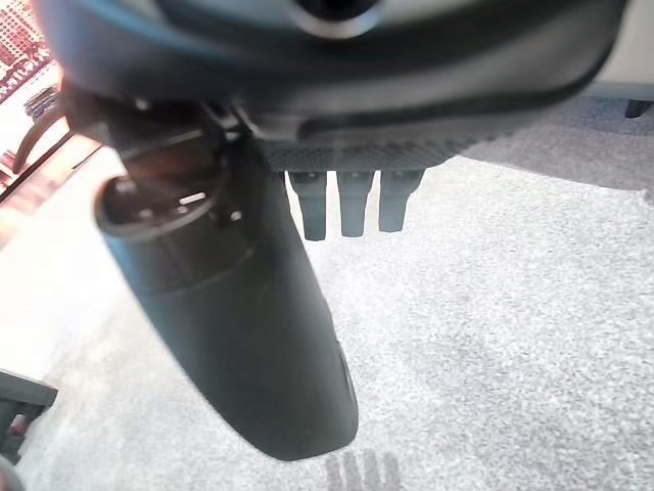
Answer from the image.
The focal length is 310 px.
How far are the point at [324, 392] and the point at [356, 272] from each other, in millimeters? ~522 mm
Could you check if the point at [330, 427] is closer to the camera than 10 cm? yep
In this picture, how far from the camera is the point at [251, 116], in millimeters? ~57 mm
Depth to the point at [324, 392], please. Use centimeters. ~7.9 cm
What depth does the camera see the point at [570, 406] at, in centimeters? ~33.2 cm
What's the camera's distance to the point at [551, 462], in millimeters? ~315 mm
